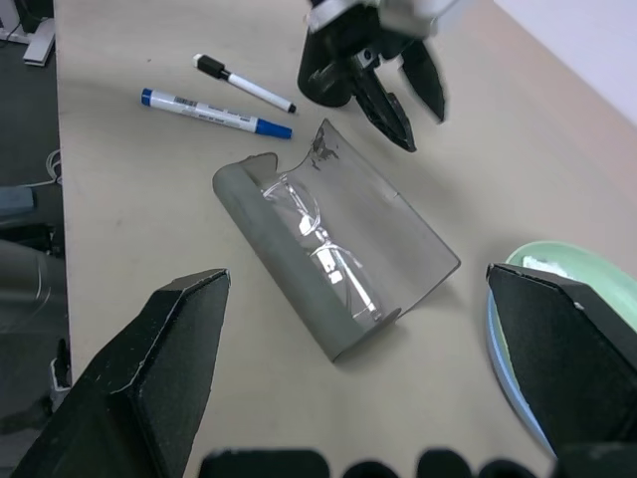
The distance between the lens and the spot at pixel (x=116, y=250) is 24 cm.
The distance between the lens and the spot at pixel (x=580, y=53) is 64 cm.
The distance between the lens and the spot at pixel (x=328, y=338) is 22 cm.
The distance between the lens and the spot at pixel (x=327, y=247) is 28 cm.
